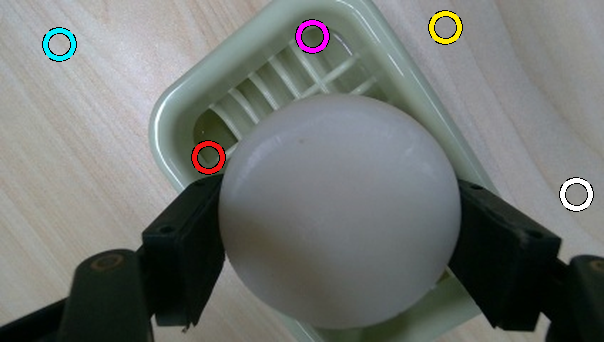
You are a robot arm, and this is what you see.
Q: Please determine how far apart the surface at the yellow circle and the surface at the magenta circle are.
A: approximately 2.0 inches
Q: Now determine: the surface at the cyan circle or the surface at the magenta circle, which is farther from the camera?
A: the surface at the cyan circle
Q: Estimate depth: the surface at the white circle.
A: approximately 4.9 inches
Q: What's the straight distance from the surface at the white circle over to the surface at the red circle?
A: approximately 5.7 inches
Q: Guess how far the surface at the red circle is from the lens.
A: approximately 4.2 inches
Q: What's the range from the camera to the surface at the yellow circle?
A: approximately 4.5 inches
